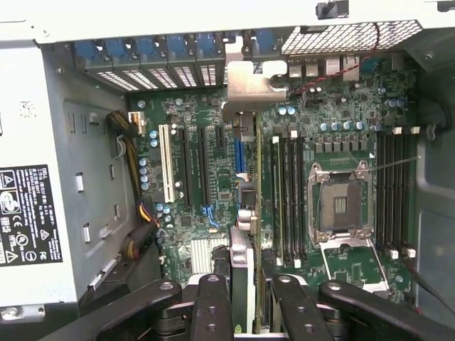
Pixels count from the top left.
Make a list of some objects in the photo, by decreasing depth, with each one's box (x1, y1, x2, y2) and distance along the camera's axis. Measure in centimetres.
1. black ram slot: [279, 139, 291, 263], 32.9 cm
2. black ram slot: [296, 138, 306, 261], 32.9 cm
3. silver cpu socket: [307, 161, 373, 247], 32.8 cm
4. black ram slot: [376, 134, 385, 249], 32.7 cm
5. black ram slot: [400, 135, 415, 244], 32.0 cm
6. black ram slot: [287, 140, 298, 260], 31.9 cm
7. black ram slot: [385, 135, 394, 248], 31.7 cm
8. green computer motherboard: [129, 60, 417, 302], 31.4 cm
9. black ram slot: [198, 127, 211, 206], 31.2 cm
10. black ram slot: [179, 129, 193, 207], 30.7 cm
11. black ram slot: [215, 126, 225, 148], 30.7 cm
12. white pci slot: [159, 124, 175, 202], 30.5 cm
13. black cable bundle: [106, 110, 141, 200], 24.4 cm
14. blue plastic slot: [256, 29, 276, 52], 19.1 cm
15. blue plastic slot: [196, 33, 216, 58], 19.1 cm
16. blue plastic slot: [166, 35, 187, 56], 18.9 cm
17. blue plastic slot: [105, 38, 129, 59], 18.8 cm
18. blue plastic slot: [134, 37, 157, 55], 18.8 cm
19. blue plastic slot: [74, 40, 99, 60], 18.8 cm

